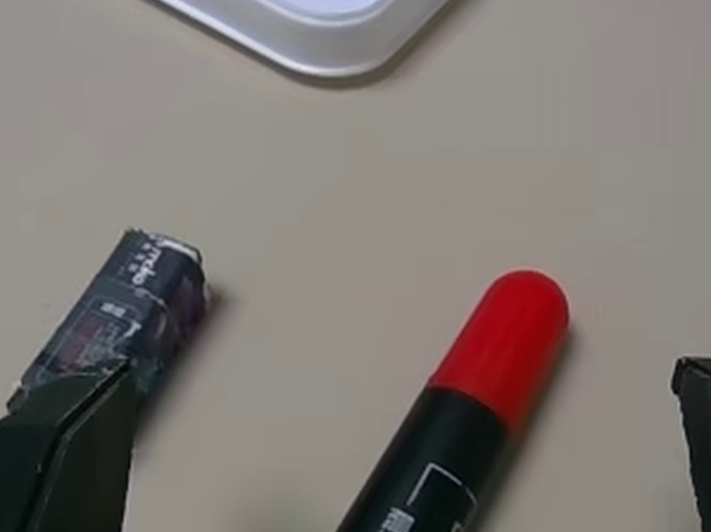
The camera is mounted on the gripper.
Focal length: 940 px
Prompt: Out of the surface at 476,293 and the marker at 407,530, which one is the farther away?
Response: The surface at 476,293.

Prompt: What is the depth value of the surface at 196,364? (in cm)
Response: 17.6 cm.

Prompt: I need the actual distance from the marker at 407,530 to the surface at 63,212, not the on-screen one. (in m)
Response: 0.100 m.

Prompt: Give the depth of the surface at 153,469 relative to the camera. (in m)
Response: 0.164 m.

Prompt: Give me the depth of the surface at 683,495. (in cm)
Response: 16.3 cm.

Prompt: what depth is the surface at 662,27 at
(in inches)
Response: 9.1 in.

